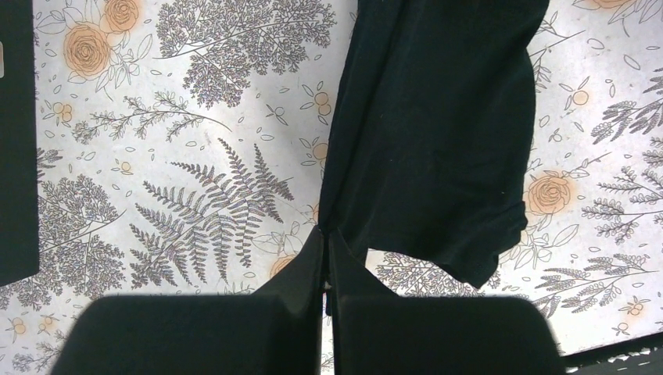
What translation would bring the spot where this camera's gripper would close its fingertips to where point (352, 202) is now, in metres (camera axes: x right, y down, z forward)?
(0.015, -0.011, 0.072)

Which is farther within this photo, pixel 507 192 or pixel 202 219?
pixel 202 219

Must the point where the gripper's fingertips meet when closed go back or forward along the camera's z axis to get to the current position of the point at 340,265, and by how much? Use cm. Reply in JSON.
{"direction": "back", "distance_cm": 4.9}

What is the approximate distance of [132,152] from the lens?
25.9cm

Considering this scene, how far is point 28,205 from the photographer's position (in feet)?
0.875

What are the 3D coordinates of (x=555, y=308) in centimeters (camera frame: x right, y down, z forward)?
(15.5, 8.2, 23.2)

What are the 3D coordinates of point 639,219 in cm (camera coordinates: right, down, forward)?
(20.1, 1.8, 21.8)

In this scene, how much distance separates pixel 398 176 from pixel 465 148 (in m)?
0.047

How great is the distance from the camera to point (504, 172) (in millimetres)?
220

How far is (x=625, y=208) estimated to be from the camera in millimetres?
219

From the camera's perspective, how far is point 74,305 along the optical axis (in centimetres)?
28.2

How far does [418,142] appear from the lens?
224 millimetres

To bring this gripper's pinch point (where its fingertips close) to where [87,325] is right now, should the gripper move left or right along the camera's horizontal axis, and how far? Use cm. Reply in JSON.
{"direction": "left", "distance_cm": 2.2}

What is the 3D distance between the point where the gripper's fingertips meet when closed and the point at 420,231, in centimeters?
10.3

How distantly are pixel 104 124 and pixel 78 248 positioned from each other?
0.346 ft

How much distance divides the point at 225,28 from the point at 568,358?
0.338 metres

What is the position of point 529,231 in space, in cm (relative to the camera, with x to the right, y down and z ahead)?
(13.4, 2.8, 22.8)

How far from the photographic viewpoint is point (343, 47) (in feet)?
0.755

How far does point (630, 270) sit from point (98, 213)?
1.289 ft

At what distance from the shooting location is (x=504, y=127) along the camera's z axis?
0.216 meters

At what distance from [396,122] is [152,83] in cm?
18.3

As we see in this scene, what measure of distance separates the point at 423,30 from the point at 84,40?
0.251 meters

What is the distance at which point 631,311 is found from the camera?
0.226 meters

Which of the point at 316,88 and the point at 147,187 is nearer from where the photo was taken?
the point at 316,88

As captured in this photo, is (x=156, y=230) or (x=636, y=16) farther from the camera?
(x=156, y=230)
